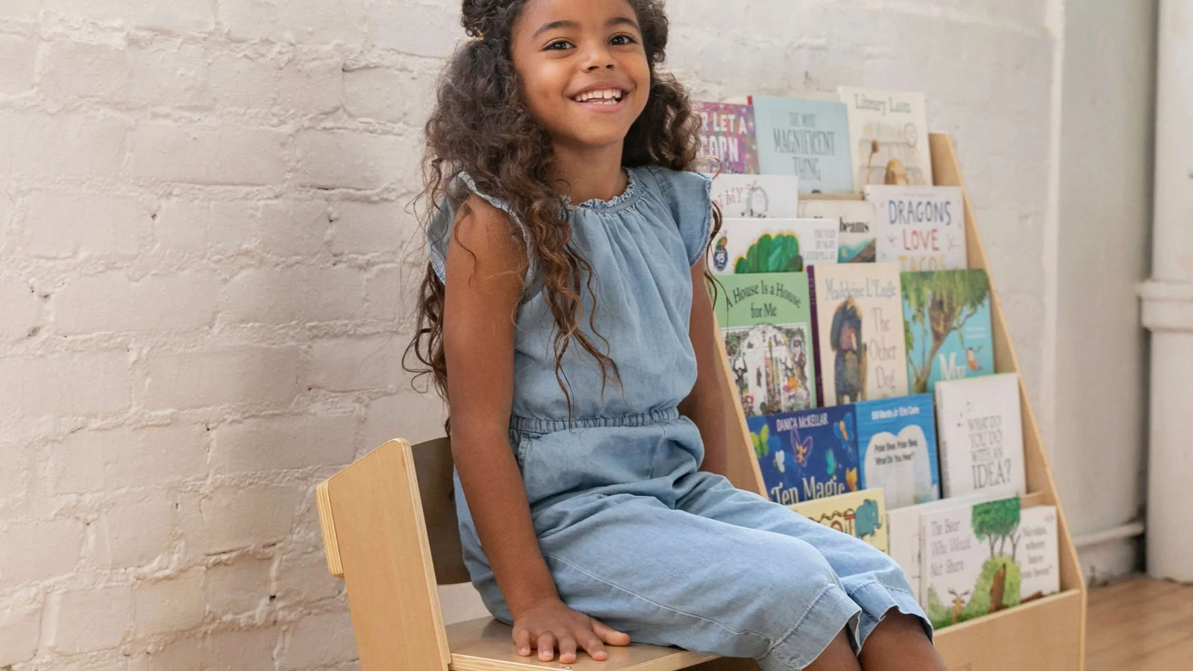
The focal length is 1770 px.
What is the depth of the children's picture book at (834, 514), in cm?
254.3
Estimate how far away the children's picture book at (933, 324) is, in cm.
288.1
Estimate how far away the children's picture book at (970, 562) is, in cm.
274.2
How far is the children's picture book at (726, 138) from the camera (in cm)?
255.1
